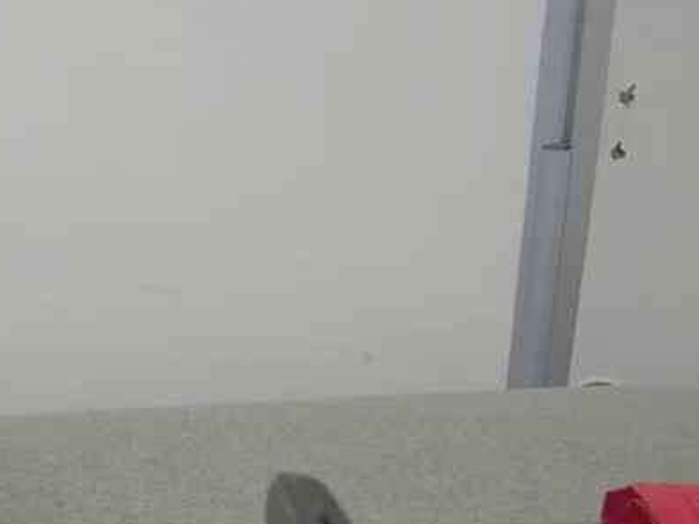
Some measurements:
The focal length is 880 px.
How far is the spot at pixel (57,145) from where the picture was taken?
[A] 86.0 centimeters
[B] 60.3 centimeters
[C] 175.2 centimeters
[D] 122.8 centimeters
B

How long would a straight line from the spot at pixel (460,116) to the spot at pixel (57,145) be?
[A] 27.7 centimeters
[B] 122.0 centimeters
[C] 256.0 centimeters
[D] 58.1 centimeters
A

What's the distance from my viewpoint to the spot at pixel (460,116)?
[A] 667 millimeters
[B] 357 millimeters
A

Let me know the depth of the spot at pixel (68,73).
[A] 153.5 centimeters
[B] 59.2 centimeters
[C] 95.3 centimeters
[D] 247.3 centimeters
B

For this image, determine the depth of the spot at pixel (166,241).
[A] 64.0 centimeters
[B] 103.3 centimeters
A

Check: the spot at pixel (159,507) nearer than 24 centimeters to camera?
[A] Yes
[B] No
B

